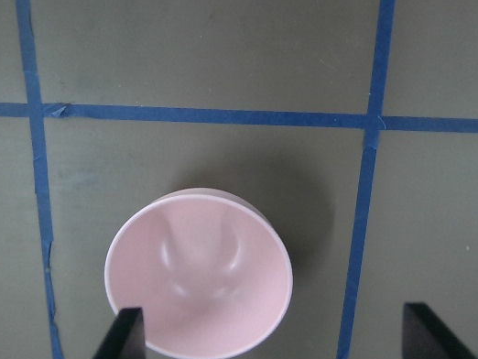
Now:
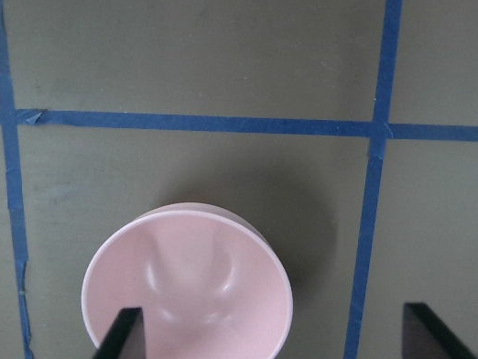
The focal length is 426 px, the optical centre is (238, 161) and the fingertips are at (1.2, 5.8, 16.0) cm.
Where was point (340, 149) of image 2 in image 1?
[337, 139]
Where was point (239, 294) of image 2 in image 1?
[244, 271]
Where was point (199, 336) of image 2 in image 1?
[208, 309]
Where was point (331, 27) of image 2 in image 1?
[330, 28]
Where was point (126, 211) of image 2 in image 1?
[143, 195]
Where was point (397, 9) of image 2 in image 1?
[390, 11]
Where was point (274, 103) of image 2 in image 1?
[277, 98]
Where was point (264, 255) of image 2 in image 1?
[267, 235]
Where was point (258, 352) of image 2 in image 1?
[261, 323]
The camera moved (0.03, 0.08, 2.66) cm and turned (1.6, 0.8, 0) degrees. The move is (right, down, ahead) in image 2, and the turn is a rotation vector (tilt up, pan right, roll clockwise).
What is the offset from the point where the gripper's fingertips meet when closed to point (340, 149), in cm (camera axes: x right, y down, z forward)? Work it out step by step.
In image 1: (337, 139)
Lens distortion: small
Without the rotation = (337, 139) rotated by (-1.6, -0.8, 0) degrees = (331, 151)
Shift in x = 331 - 340 = -9 px, too small to triangulate
Depth ≈ 27.2 cm
Right of the camera = (x - centre x) · depth / focal length = (340 - 238) · 27.2 / 426 = 6.5 cm
Down from the camera = (y - centre y) · depth / focal length = (149 - 161) · 27.2 / 426 = -0.8 cm
From the fingertips = (right, down, depth) - fingertips = (6.5, -0.8, 27.2) - (1.2, 5.8, 16.0) = (5.3, -6.6, 11.2) cm
Between the fingers? no
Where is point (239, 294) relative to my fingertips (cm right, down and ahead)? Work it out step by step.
In image 1: (244, 271)
Lens distortion: small
Without the rotation = (244, 271) rotated by (-1.6, -0.8, 0) degrees = (238, 284)
Shift in y = 284 - 294 = -10 px
Pixels from centre = 284 - 161 = 123 px
Depth = (focal length · move down - pixels from centre · move ahead) / shift = (426 · 0.08 - 123 · 2.66) / (-10) = (34.08 - 327.18) / (-10) = -293.1 / (-10) = 29.3 cm
Right of the camera = (x - centre x) · depth / focal length = (239 - 238) · 29.3 / 426 = 0.1 cm
Down from the camera = (y - centre y) · depth / focal length = (294 - 161) · 29.3 / 426 = 9.1 cm
From the fingertips = (right, down, depth) - fingertips = (0.1, 9.1, 29.3) - (1.2, 5.8, 16.0) = (-1.1, 3.3, 13.3) cm
Between the fingers? no
